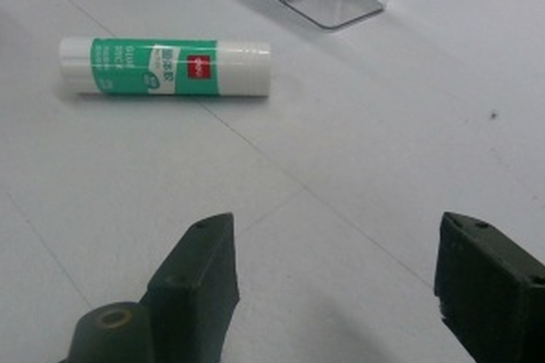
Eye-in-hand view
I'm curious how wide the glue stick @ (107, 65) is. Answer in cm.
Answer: 2.3 cm
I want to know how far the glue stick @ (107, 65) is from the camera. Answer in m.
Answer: 0.182 m
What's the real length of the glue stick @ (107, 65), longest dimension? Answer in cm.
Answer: 9.5 cm
